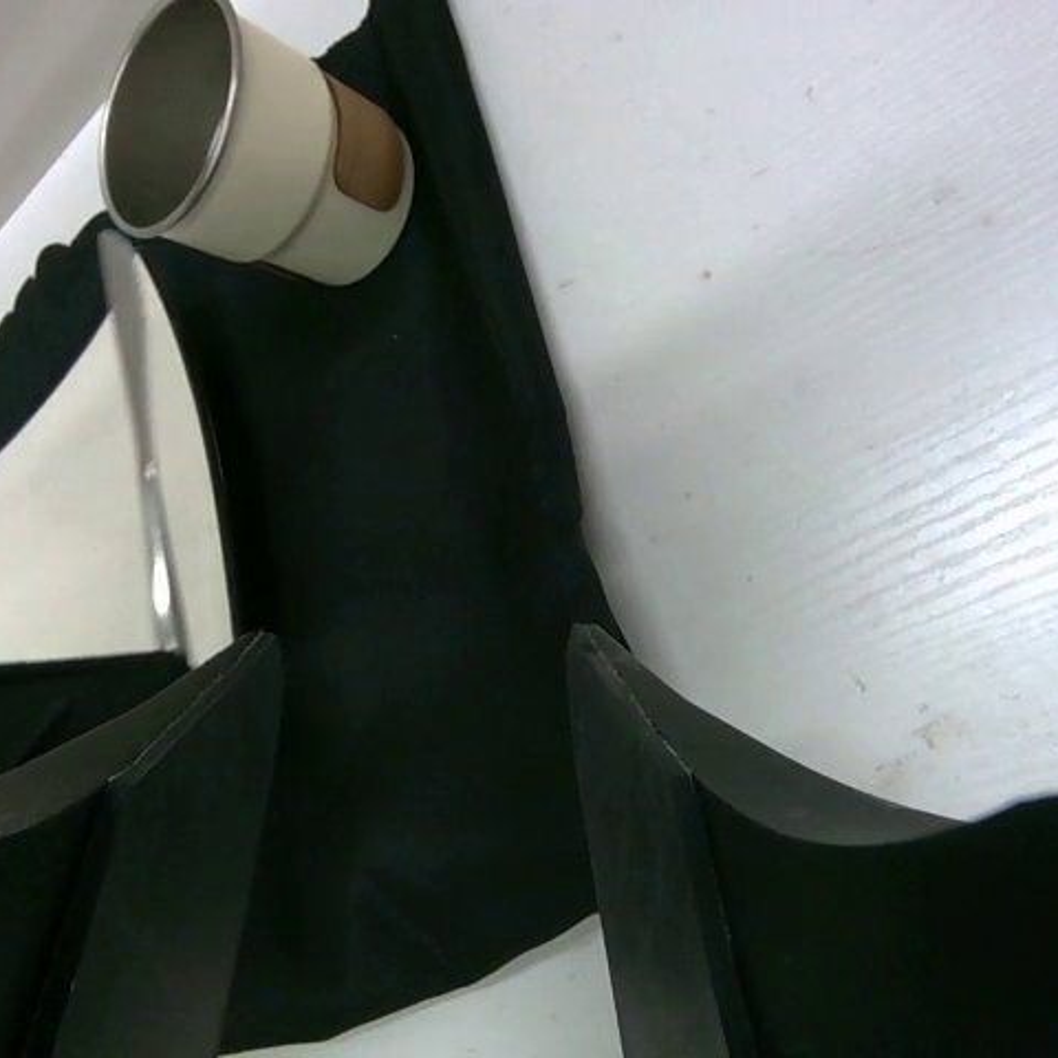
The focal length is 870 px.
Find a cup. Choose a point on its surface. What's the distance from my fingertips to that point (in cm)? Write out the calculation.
Where the fingertips would meet: at (423, 648), depth ≈ 14.9 cm
Cup: at (241, 155), depth ≈ 25.5 cm
Forward = object depth − fingertip depth = 25.5 − 14.9 = 10.6 cm
Right of the fingertips ≈ -5.7 cm
Down from the fingertips ≈ -13.1 cm
Total distance = √(forward² + right² + down²) = √(10.6² + (-5.7)² + (-13.1)²) = 17.8 cm
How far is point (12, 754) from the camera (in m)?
0.19
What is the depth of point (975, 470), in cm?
19.8
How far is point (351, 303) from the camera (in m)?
0.32
